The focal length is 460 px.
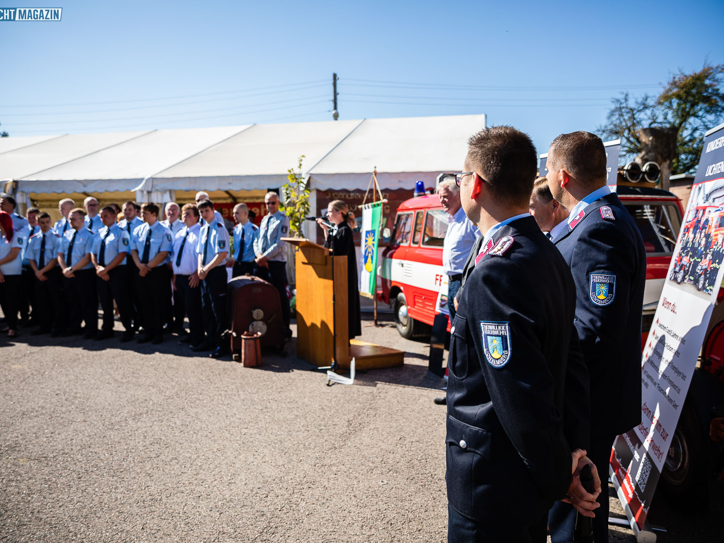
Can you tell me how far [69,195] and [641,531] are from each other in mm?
17280

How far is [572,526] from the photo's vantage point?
2050 mm

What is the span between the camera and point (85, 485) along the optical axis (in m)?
3.30

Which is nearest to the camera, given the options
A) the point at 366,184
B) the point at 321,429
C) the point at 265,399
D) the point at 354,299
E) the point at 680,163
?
the point at 321,429

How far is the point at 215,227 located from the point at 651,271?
5.51 metres

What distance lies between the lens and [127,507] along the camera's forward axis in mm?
3024

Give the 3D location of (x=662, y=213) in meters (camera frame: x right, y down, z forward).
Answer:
(3.43, -0.66, 5.24)

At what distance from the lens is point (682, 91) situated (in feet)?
100

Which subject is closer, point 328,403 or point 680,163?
point 328,403

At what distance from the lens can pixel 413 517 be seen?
114 inches

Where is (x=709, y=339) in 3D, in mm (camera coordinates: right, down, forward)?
(2505, 488, 3311)

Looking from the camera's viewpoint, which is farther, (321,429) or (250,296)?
(250,296)

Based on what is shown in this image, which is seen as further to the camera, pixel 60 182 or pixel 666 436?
pixel 60 182

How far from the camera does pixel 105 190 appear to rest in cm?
1158

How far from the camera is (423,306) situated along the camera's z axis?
6.97 m

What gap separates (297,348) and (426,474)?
11.7 feet

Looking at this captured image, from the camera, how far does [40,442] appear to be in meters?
4.01

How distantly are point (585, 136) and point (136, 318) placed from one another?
305 inches

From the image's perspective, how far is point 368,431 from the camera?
414 centimetres

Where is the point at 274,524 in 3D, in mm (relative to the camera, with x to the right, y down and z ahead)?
(-535, 1549, 2812)

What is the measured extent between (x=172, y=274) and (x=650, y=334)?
713cm

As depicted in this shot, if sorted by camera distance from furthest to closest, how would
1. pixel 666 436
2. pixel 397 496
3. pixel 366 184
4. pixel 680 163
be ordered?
1. pixel 680 163
2. pixel 366 184
3. pixel 397 496
4. pixel 666 436

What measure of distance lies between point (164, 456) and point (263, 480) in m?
0.96
